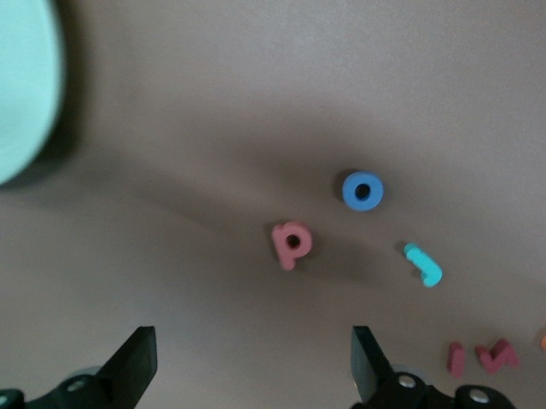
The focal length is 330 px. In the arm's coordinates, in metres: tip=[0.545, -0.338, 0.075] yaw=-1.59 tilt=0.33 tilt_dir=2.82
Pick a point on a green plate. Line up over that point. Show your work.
Green plate: pixel (31, 38)
Where the gripper would land: (271, 252)
Offset right in the picture ≈ -0.137 m
Offset up in the picture ≈ 0.140 m
Picture right, in the arm's axes = (cos(yaw), sin(yaw)) = (cos(-1.59), sin(-1.59)) = (-0.019, -1.000)
Picture up, in the arm's axes = (-sin(yaw), cos(yaw)) = (1.000, -0.019)
Move = offset right · picture right + offset up · picture up = -0.137 · (-0.019, -1.000) + 0.140 · (1.000, -0.019) = (0.143, 0.134) m
Goal = tip + move = (0.545, -0.338) + (0.143, 0.134) = (0.688, -0.204) m
Distance to move = √(0.143² + 0.134²) = 0.196 m
Already lined up (within 0.02 m)? 0.196 ≥ 0.02, so no
